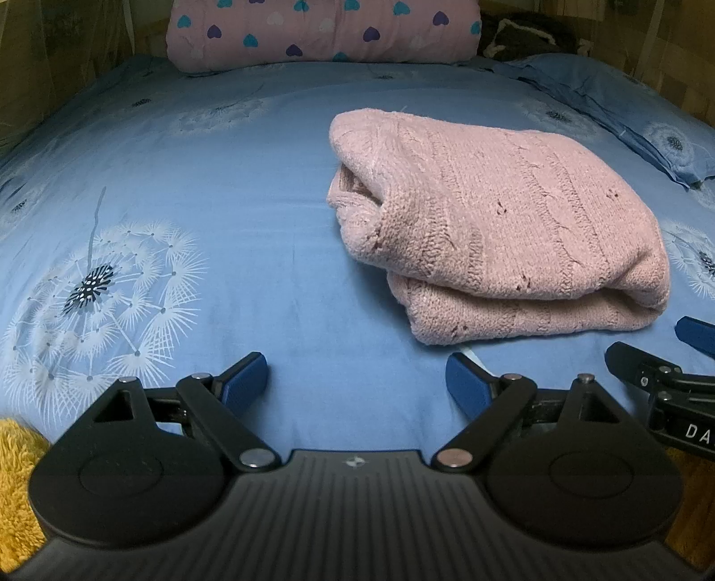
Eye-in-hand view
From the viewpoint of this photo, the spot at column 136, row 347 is 15.2 centimetres away.
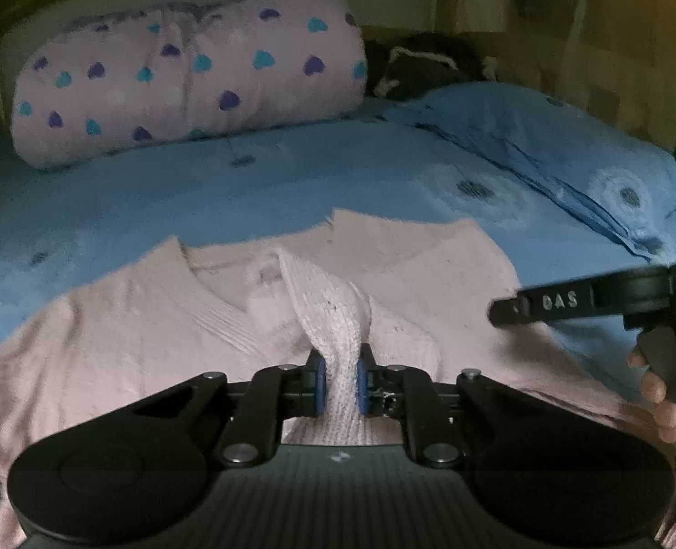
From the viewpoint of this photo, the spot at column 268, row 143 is 60.7 centimetres away.
